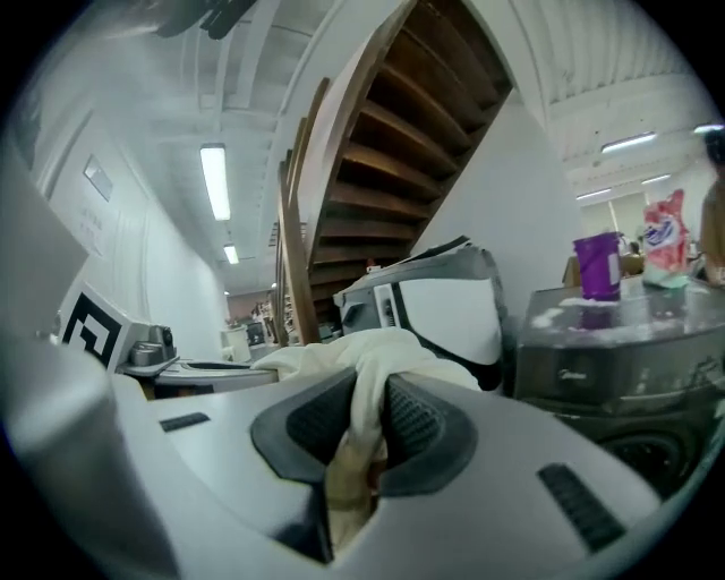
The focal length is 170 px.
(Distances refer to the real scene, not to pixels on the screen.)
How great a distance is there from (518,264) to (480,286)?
1162 mm

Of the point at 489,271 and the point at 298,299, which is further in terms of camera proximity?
the point at 298,299

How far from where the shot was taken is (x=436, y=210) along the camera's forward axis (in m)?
1.614

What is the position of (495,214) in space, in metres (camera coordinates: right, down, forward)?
(1.102, -0.629, 1.225)

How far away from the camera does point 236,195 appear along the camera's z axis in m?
1.769

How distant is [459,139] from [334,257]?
1.500 metres

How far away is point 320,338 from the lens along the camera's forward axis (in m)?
1.336

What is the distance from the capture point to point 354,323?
0.727 metres

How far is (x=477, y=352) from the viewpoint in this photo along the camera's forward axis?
46.1 centimetres

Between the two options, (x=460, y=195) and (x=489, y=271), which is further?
(x=460, y=195)

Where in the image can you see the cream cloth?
(369, 351)

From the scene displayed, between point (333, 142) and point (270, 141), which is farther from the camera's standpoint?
point (270, 141)

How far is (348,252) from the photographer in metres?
1.561

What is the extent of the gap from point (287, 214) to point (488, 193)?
5.772 ft

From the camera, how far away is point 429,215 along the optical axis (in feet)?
5.464

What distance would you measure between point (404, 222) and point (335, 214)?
0.814 meters

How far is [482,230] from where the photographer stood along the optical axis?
1.348m

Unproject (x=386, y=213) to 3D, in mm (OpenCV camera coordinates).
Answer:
(154, -633, 1403)
